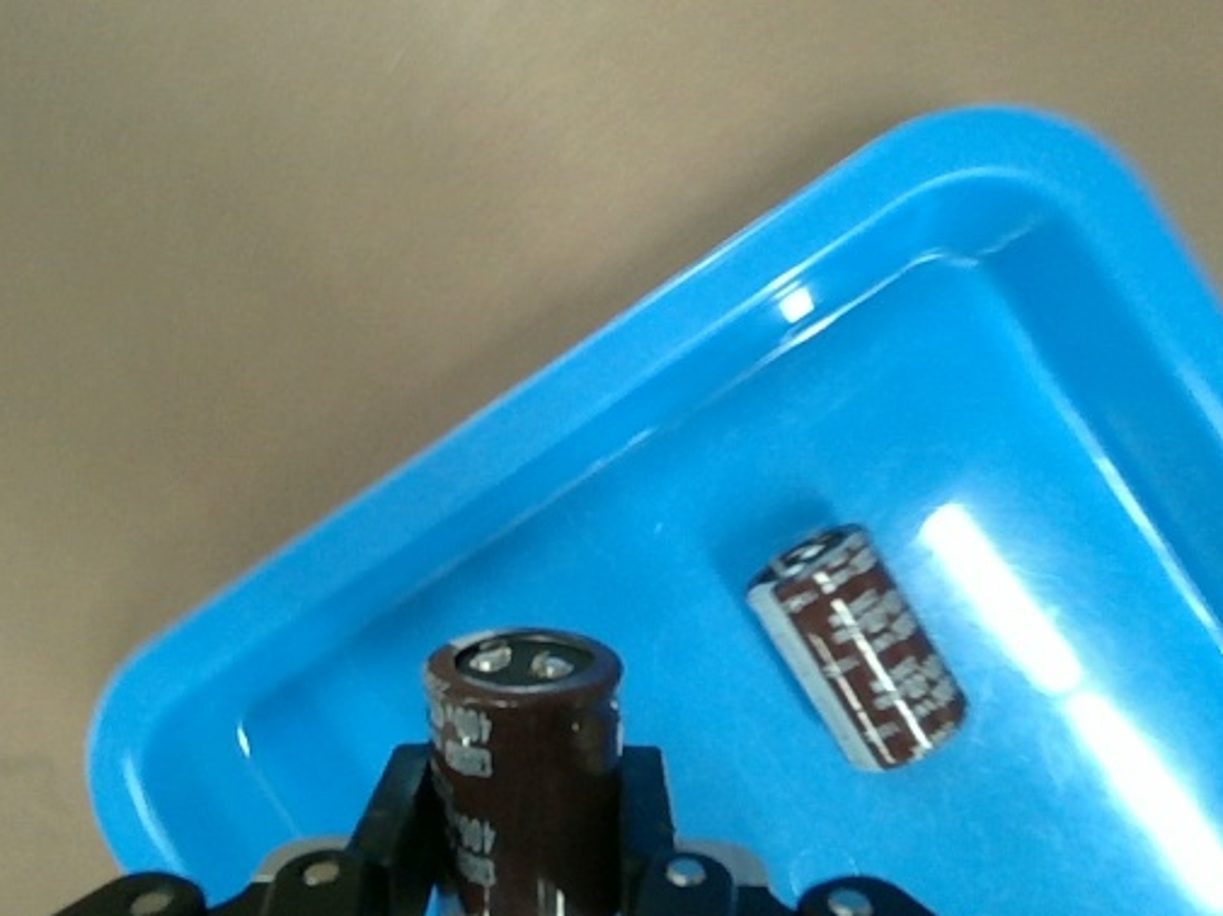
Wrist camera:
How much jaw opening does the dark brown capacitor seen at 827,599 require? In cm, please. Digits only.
2.7
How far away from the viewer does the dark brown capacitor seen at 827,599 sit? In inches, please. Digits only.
7.5
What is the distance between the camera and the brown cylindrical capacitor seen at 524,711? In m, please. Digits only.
0.131
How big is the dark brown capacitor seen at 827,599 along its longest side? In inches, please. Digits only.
2.0
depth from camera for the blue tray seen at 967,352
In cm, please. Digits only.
21.3
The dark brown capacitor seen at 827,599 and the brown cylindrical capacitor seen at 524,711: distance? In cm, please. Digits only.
8.4
